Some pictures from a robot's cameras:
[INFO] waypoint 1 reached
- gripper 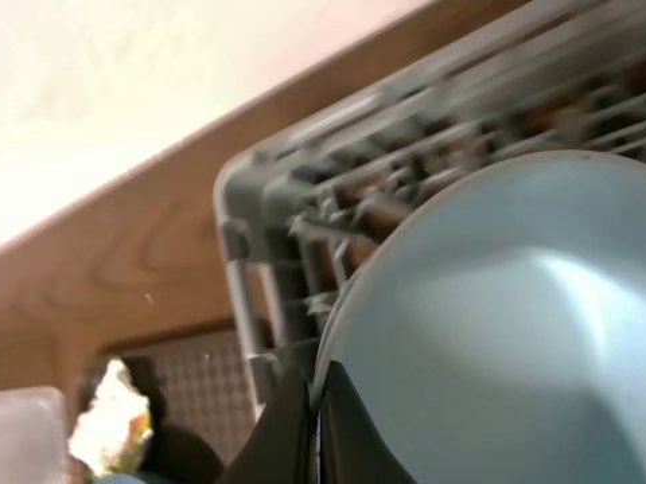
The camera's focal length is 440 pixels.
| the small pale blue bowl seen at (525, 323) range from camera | 122 mm. |
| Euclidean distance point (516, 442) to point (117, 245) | 490 mm. |
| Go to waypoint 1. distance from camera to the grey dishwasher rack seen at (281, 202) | 356 mm. |
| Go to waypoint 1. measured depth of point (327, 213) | 360 mm. |
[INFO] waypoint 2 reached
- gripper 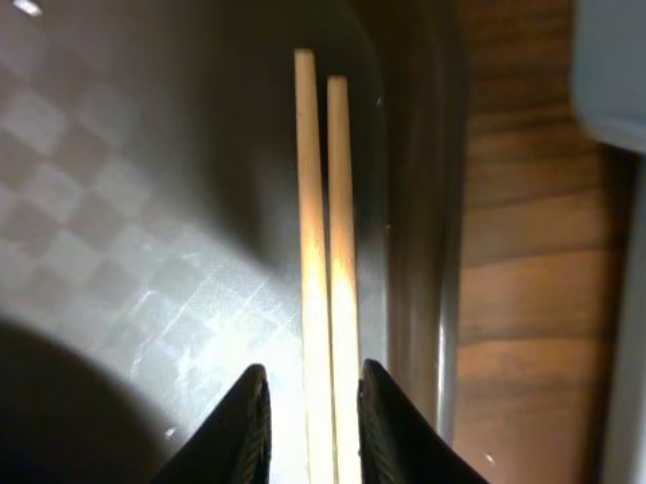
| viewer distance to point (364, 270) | 119 mm. |
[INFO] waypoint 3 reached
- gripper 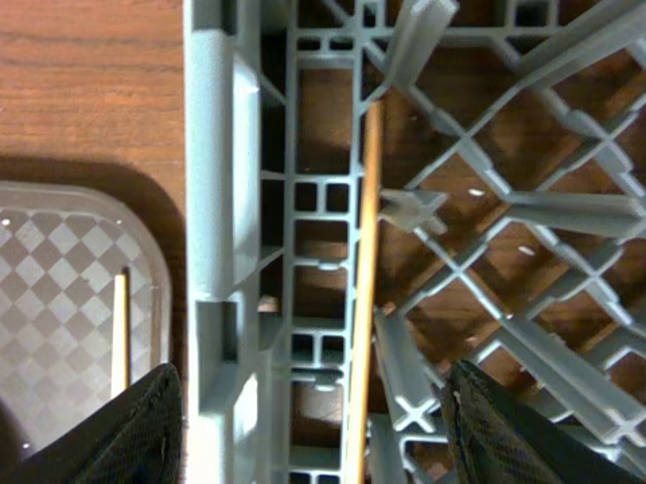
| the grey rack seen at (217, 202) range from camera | 107 mm. |
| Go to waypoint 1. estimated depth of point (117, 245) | 508 mm. |
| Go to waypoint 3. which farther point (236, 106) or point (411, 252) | Point (411, 252). |
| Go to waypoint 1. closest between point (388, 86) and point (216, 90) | Point (388, 86). |
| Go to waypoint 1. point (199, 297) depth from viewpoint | 440 mm. |
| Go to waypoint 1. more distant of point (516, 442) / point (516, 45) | Point (516, 45). |
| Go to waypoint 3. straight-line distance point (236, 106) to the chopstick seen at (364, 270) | 87 mm. |
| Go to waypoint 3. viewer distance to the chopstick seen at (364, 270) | 178 mm. |
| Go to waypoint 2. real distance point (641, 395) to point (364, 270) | 98 mm. |
